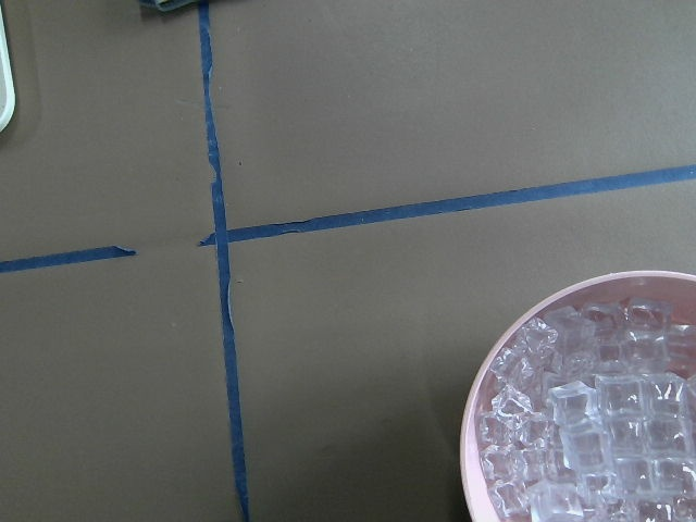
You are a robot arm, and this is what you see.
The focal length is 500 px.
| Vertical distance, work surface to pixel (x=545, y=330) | 2.2 inches |
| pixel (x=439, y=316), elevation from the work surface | 0.0 inches |
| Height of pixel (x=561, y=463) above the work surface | 2.0 inches |
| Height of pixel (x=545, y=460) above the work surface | 2.0 inches |
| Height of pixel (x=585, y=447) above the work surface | 2.1 inches |
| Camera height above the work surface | 15.3 inches |
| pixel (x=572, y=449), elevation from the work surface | 2.1 inches |
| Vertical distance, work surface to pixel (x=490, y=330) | 0.0 inches |
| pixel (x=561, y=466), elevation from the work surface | 2.0 inches |
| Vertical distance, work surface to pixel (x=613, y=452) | 2.1 inches |
